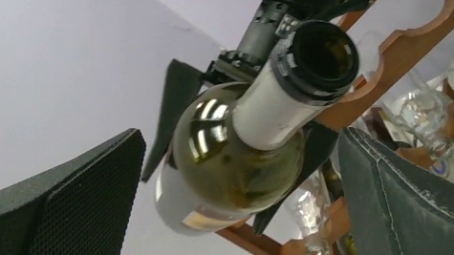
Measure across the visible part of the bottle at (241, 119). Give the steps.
Real size ≈ 6.6 cm
Opposite edges: (199, 95), (303, 155)
Apparent size = √((303 − 199)² + (155 − 95)²) = 120 px
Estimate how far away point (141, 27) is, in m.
0.814
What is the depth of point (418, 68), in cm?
79.0
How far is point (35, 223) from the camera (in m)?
0.077
